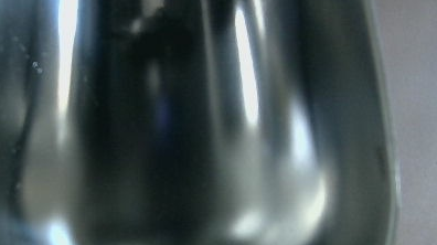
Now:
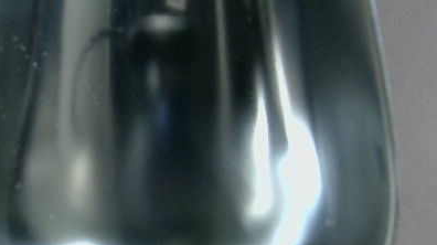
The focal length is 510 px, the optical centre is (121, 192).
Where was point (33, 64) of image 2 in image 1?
moved
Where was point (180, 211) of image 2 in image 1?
moved
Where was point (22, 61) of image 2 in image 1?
moved
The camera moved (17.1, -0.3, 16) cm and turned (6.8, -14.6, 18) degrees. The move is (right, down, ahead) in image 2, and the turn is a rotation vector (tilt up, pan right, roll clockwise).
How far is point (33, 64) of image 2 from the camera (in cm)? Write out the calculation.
Same point in image 1: it moved, so can't triangulate
Depth ≈ 14.1 cm
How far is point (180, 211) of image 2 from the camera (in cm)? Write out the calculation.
Same point in image 1: it moved, so can't triangulate
Depth ≈ 13.7 cm
